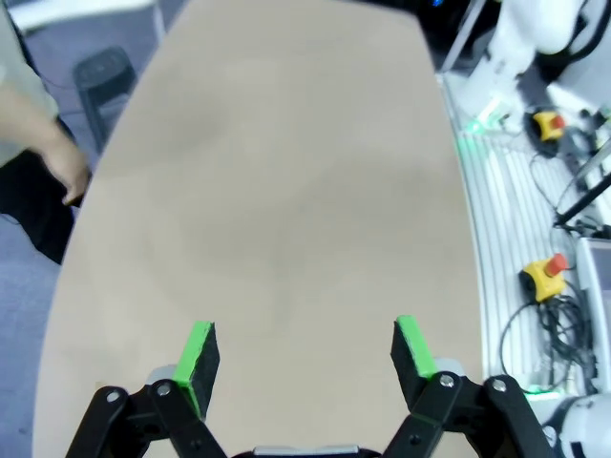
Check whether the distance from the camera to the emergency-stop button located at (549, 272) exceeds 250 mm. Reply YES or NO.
YES

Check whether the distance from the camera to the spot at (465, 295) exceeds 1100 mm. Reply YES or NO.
NO

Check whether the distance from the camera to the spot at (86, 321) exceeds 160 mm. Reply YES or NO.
YES

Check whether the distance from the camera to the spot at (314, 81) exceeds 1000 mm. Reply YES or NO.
NO

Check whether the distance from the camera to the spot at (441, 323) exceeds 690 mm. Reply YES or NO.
NO

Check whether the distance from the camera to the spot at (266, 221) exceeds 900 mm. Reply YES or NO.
NO

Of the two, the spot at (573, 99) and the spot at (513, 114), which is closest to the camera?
spot at (513, 114)

